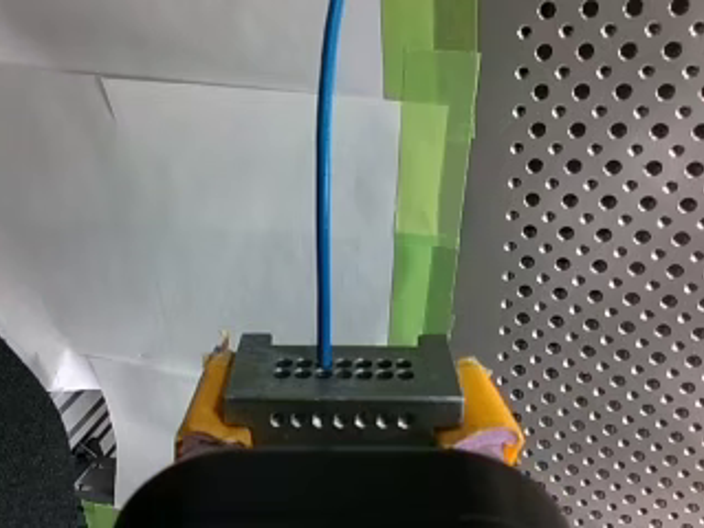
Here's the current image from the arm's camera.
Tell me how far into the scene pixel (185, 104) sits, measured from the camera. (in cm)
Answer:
Roughly 41.3 centimeters.
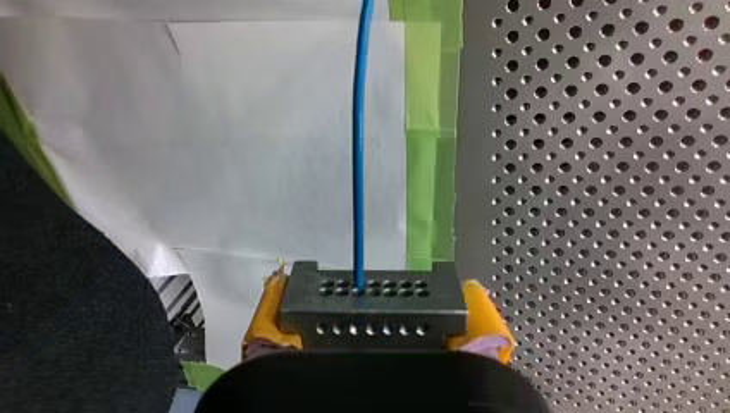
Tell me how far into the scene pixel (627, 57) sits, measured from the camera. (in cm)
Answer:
Roughly 34.7 centimeters.
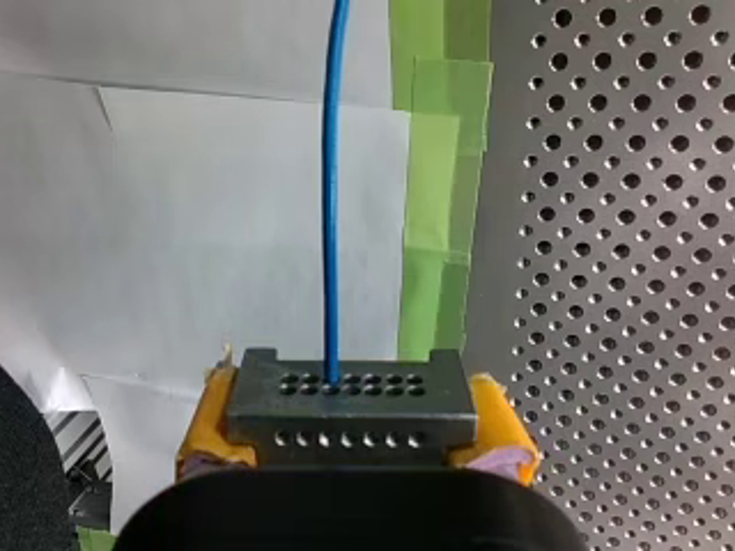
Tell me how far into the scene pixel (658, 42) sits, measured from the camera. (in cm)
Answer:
Roughly 33.4 centimeters.
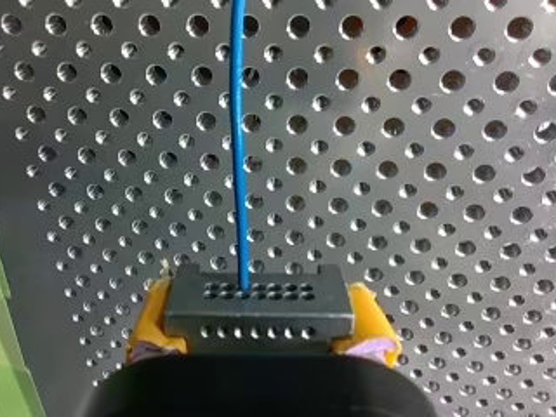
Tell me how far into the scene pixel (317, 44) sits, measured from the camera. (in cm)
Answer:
Roughly 20.9 centimeters.
